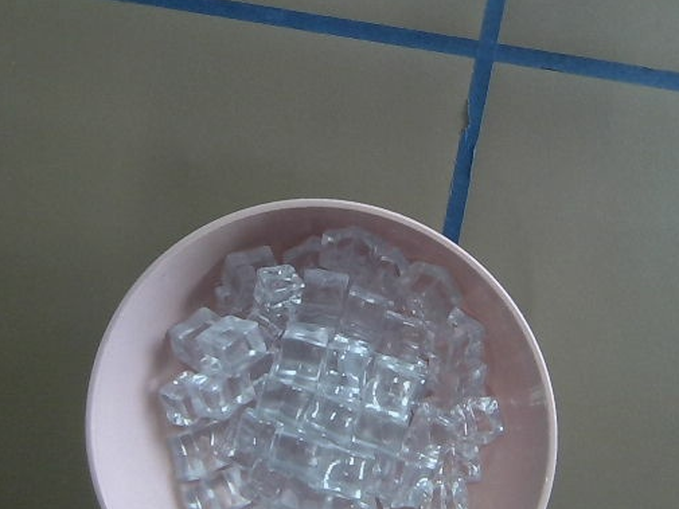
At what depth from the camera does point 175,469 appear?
1.070 feet

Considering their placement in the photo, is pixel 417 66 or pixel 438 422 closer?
pixel 438 422

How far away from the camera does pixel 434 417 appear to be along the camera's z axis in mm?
312

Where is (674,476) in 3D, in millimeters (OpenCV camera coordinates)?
(191, 127, 353)

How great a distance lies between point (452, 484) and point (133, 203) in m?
0.237

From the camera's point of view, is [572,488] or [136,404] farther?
[572,488]

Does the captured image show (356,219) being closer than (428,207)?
Yes

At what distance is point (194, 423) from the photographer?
0.323 m

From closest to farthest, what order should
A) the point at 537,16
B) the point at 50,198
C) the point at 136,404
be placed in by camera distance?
the point at 136,404 → the point at 537,16 → the point at 50,198

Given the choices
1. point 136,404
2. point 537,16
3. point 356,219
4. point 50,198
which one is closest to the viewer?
point 356,219

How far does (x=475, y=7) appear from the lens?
1.124 feet

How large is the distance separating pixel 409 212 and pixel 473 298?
0.077 m

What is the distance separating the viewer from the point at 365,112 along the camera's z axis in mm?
353

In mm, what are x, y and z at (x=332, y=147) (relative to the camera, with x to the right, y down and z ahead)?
(-4, -62, 357)

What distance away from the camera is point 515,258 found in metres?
0.352

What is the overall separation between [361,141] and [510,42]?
101 millimetres

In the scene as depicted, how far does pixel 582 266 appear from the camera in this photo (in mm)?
349

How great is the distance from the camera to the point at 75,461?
0.387 m

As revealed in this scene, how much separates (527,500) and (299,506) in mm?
112

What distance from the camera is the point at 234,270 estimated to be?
318mm

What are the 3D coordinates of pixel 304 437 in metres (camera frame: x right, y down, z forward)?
(-0.017, 0.089, 0.308)

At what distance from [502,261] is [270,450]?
162 millimetres

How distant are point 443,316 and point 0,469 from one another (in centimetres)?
28.9
